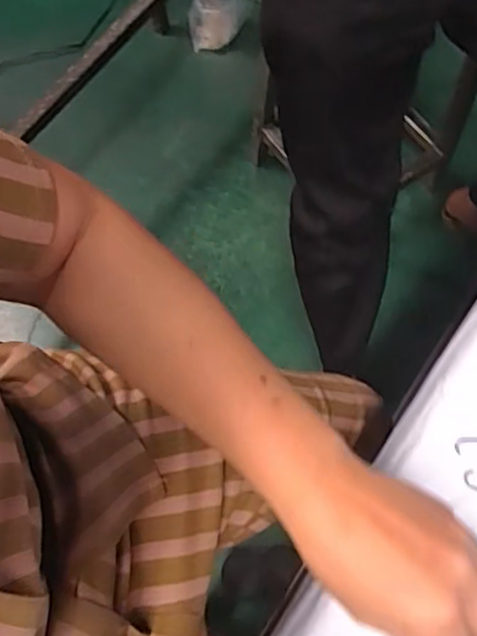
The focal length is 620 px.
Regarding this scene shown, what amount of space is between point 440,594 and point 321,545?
0.057 meters

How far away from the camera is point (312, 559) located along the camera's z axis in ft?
1.015

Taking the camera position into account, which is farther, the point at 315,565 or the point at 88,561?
the point at 88,561

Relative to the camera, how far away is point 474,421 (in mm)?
410

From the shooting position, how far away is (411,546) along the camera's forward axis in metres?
0.293

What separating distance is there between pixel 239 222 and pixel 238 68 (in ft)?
1.538

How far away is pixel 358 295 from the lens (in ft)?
3.228

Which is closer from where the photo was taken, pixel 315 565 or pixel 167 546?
pixel 315 565

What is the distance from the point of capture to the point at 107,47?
115.0 cm

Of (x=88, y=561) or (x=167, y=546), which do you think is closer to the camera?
(x=88, y=561)

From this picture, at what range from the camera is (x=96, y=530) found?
38.8cm

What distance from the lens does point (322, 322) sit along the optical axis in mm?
1039

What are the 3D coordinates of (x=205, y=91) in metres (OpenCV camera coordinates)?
(-0.083, -0.565, 1.505)

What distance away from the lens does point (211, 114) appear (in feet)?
4.657

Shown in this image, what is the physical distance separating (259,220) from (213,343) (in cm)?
101.7

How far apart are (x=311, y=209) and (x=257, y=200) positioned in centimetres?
49.8

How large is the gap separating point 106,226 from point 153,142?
3.662ft

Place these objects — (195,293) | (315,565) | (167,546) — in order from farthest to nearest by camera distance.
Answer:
(167,546), (195,293), (315,565)

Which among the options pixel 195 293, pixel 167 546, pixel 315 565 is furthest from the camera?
pixel 167 546

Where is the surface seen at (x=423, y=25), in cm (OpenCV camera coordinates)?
(21.2, -33.7, 69.4)

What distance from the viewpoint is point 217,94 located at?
4.912 feet

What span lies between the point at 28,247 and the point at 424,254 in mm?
1074

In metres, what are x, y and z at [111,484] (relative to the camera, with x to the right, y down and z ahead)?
(-0.084, 0.109, 0.418)
